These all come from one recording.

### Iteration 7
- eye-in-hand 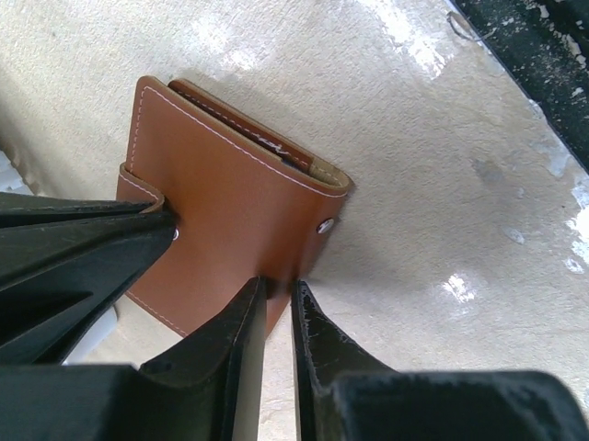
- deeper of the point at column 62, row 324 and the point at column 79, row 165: the point at column 79, row 165

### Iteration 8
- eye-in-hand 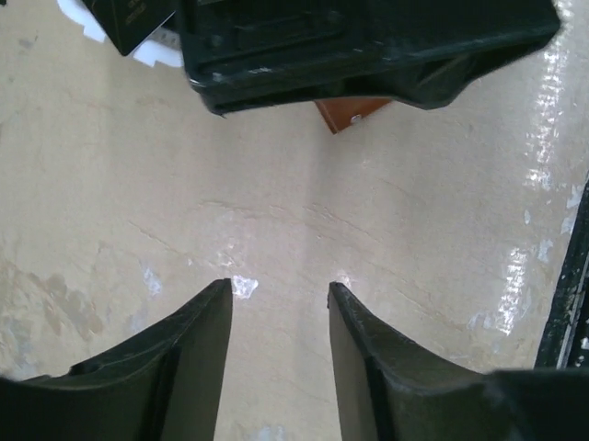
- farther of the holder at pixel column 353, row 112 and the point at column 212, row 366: the holder at pixel column 353, row 112
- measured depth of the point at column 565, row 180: 208 mm
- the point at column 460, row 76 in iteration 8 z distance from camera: 149 mm
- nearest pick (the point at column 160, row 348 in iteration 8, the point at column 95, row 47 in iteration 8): the point at column 160, row 348 in iteration 8
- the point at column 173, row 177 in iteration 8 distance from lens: 265 mm
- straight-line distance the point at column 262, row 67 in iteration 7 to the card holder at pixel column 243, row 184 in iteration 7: 37 mm
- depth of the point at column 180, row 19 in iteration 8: 100 mm
